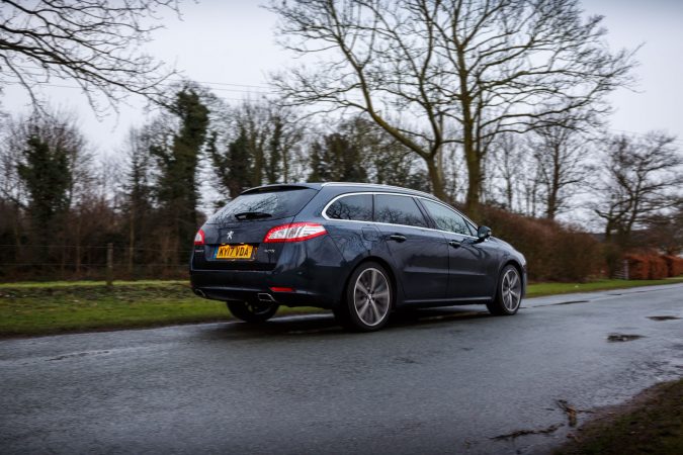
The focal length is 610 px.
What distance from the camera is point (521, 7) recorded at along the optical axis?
18516mm

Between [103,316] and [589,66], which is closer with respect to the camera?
[103,316]

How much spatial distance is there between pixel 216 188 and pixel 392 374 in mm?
32435

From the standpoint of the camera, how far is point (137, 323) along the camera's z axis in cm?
746

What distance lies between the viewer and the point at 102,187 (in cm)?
3422

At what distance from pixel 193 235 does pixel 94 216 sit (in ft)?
17.0

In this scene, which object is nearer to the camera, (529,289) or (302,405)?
(302,405)

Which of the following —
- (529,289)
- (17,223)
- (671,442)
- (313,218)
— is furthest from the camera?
(17,223)

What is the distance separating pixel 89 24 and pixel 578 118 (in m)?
14.5

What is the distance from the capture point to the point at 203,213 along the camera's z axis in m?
34.9

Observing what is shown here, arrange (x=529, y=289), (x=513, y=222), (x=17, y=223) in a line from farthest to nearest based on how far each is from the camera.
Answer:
(x=17, y=223) → (x=513, y=222) → (x=529, y=289)

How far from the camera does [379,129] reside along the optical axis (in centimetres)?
2255

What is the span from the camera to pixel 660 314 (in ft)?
32.0

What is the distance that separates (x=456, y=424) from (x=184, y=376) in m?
2.06

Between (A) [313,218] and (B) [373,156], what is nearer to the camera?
(A) [313,218]

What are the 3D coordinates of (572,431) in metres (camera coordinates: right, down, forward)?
(1.31, 1.16, 3.46)

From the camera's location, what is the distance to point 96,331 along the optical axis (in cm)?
684

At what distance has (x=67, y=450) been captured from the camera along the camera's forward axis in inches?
115

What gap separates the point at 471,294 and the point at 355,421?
5225 mm

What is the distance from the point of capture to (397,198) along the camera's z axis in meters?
7.71

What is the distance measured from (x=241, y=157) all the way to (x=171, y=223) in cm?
632

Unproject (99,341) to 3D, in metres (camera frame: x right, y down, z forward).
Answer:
(-2.38, 1.12, 5.96)

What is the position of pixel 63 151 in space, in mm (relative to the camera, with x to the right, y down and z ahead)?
(-14645, -4021, 31953)
